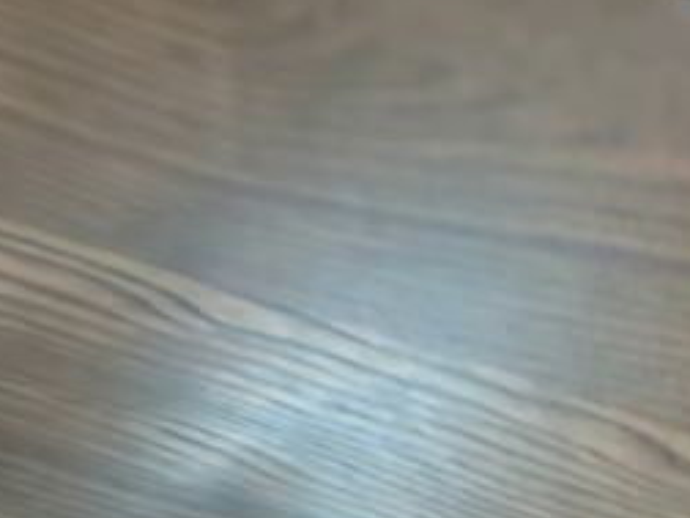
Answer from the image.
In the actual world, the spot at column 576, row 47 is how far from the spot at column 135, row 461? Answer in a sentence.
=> In the real scene, the spot at column 576, row 47 and the spot at column 135, row 461 are separated by 25.4 centimetres, point to point.
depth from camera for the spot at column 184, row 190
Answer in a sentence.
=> The spot at column 184, row 190 lies at roughly 34.2 centimetres from the camera.
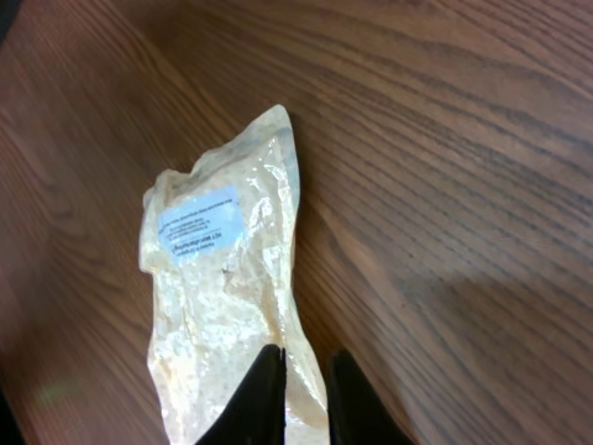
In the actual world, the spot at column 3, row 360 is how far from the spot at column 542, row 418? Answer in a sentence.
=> In the real scene, the spot at column 3, row 360 and the spot at column 542, row 418 are separated by 46.9 centimetres, point to point.
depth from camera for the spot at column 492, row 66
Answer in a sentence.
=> The spot at column 492, row 66 lies at roughly 18.9 centimetres from the camera.
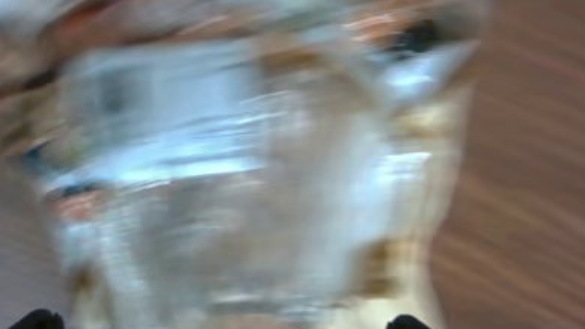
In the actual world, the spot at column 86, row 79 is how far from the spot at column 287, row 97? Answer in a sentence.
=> In the real scene, the spot at column 86, row 79 and the spot at column 287, row 97 are separated by 6.9 centimetres, point to point.
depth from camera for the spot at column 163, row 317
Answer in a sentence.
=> The spot at column 163, row 317 lies at roughly 17.5 centimetres from the camera.
